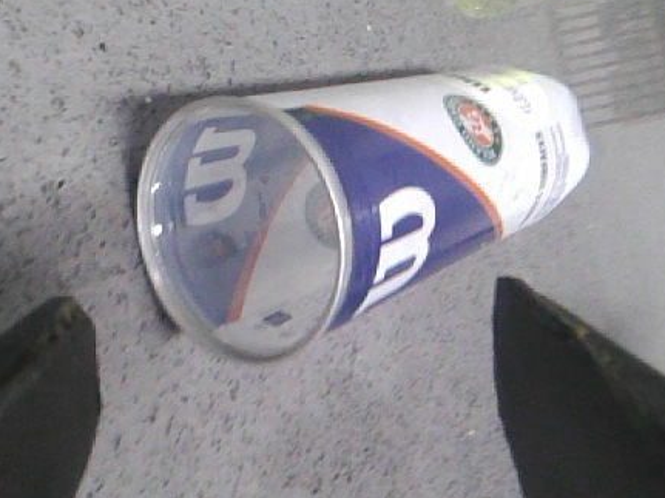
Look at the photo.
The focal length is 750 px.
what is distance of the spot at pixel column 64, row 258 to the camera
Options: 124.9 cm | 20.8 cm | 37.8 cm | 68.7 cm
20.8 cm
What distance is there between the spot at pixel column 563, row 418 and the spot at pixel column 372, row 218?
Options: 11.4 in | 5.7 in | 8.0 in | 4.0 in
4.0 in
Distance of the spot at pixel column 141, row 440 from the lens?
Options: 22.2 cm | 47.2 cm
22.2 cm
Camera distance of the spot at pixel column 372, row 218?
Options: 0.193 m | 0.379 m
0.193 m
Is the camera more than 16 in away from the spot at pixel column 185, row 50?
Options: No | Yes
No
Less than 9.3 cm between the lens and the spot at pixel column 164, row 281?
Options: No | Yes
No
